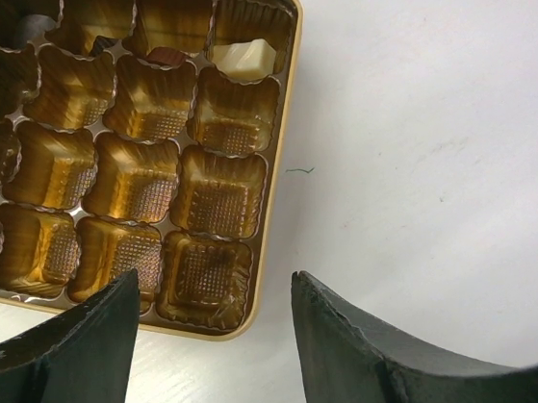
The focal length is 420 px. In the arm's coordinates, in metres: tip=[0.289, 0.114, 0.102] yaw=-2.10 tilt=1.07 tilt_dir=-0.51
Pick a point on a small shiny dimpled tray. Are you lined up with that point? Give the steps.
Small shiny dimpled tray: at (96, 163)
Where the gripper would land if lowered vertically: (222, 289)
Gap right in the image ≈ -0.061 m
Gap up in the image ≈ 0.061 m
Image right, in the arm's axes = (cos(yaw), sin(yaw)) = (cos(-2.10), sin(-2.10)) = (-0.505, -0.863)
Image up, in the arm's axes = (-sin(yaw), cos(yaw)) = (0.863, -0.505)
Move = gap right · image right + gap up · image up = -0.061 · (-0.505, -0.863) + 0.061 · (0.863, -0.505) = (0.083, 0.022) m
Goal = tip + move = (0.289, 0.114) + (0.083, 0.022) = (0.372, 0.136) m
Distance to move = √(0.083² + 0.022²) = 0.086 m
Lined up (within 0.02 m)? 0.086 ≥ 0.02, so no
